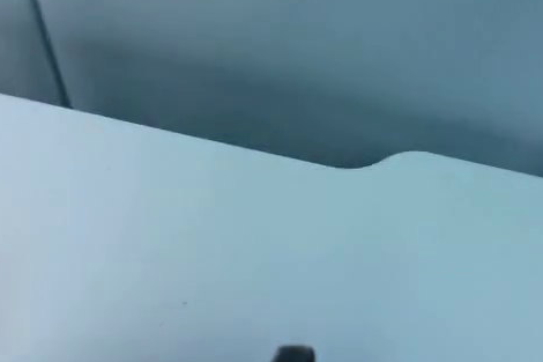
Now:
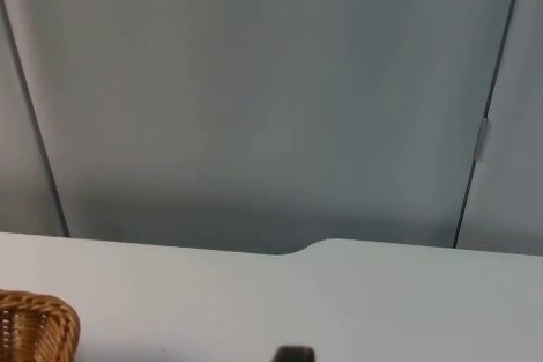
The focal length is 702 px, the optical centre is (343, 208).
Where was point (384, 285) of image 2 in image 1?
[484, 235]
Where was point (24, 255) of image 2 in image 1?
[2, 137]
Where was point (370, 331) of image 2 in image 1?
[462, 306]
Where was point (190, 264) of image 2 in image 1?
[228, 176]
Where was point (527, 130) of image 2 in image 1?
out of view
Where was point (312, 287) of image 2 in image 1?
[389, 230]
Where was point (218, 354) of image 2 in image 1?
[263, 323]
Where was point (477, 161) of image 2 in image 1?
out of view
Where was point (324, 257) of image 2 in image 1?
[407, 183]
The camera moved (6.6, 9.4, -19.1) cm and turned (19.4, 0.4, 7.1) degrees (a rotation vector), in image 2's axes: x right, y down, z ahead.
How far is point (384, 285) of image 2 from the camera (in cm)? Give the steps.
Match in image 1: (484, 235)
Lens distortion: small
Without the rotation = (484, 235) rotated by (-19.4, -0.4, -7.1) degrees = (506, 466)
Parallax in y = 466 - 285 = 181 px
Pixels from centre = 466 - 208 = 258 px
Depth = (focal length · move down - pixels from centre · move ahead) / parallax = (702 · 9.4 - 258 · (-19.1)) / 181 = (6598.8 - (-4927.8)) / 181 = 11526.6 / 181 = 63.7 cm
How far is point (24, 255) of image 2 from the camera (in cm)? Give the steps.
Match in image 1: (2, 137)
Lens distortion: small
Without the rotation = (2, 137) rotated by (-19.4, -0.4, -7.1) degrees = (-7, 423)
Parallax in y = 423 - 255 = 168 px
Pixels from centre = 423 - 208 = 215 px
Depth = (focal length · move down - pixels from centre · move ahead) / parallax = (702 · 9.4 - 215 · (-19.1)) / 168 = (6598.8 - (-4106.5)) / 168 = 10705.3 / 168 = 63.7 cm
